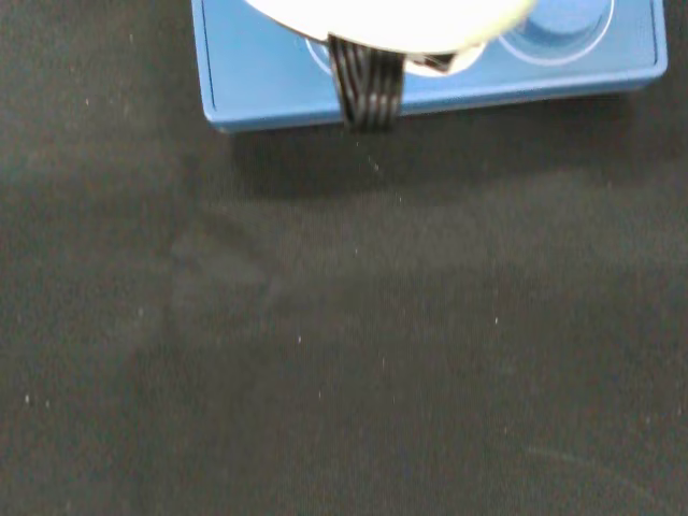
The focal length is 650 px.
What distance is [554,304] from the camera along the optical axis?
0.22 meters

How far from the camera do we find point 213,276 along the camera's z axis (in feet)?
0.74

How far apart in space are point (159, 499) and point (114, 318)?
2.38 inches

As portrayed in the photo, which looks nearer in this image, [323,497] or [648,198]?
[323,497]

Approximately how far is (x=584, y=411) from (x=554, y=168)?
8.5cm

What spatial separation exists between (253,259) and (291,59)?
0.236 feet

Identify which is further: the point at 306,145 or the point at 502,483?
the point at 306,145

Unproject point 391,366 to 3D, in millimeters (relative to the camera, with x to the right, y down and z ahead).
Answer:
(14, 34, 210)

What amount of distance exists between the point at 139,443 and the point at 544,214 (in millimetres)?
153

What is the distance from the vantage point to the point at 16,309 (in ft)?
0.73

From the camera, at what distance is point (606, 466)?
0.20 metres

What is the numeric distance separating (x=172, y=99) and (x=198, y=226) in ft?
0.18

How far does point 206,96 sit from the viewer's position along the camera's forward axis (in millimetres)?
229

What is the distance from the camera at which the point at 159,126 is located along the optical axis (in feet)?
0.81

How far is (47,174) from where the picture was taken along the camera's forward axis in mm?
242

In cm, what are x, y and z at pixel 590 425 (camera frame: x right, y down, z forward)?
(7.4, 5.1, 20.1)

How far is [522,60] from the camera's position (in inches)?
8.92

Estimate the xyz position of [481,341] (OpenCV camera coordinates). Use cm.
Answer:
(4.3, 2.7, 21.2)

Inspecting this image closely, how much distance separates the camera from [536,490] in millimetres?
195

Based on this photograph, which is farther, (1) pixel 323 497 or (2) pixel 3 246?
(2) pixel 3 246

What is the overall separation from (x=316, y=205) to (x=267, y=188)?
1.9 centimetres
